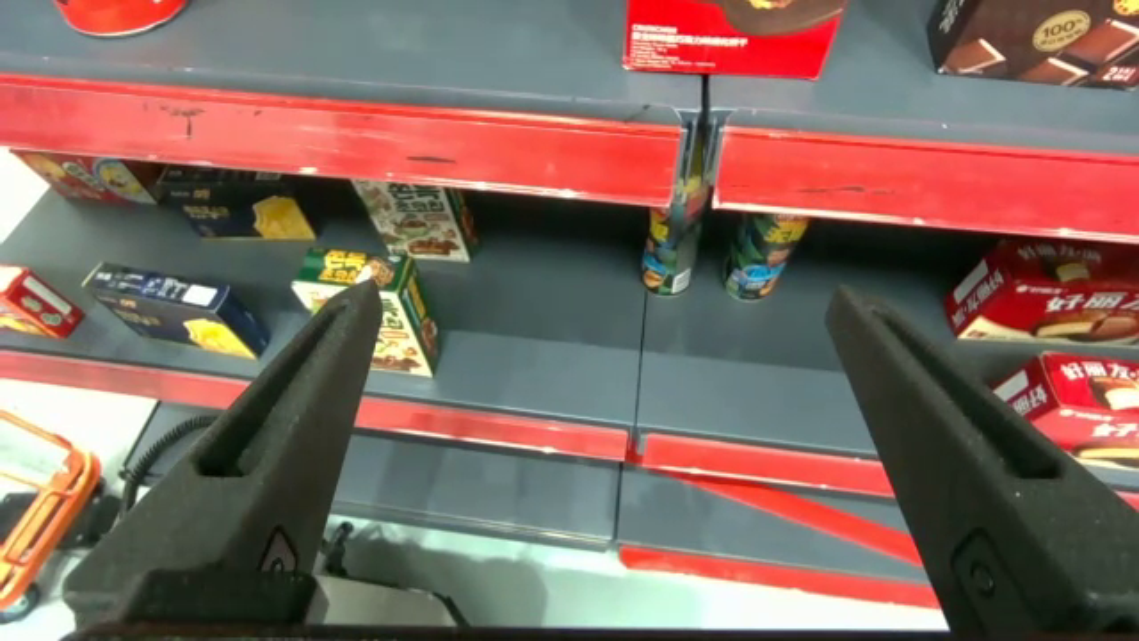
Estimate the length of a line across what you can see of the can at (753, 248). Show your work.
Actual span ≈ 6.2 cm
Edge pixels: (736, 239), (786, 266)
Apparent span = sqrt((786 - 736)^2 + (266 - 239)^2) = 57 px
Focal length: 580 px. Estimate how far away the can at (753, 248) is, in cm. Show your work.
Depth = focal length * actual span / apparent span = 580 * 6.2 / 57 = 63.1 cm
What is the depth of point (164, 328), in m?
0.64
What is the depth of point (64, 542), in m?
0.97
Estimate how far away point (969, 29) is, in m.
0.27
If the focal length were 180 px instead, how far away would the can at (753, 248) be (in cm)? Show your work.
Depth = focal length * actual span / apparent span = 180 * 6.2 / 57 = 19.6 cm
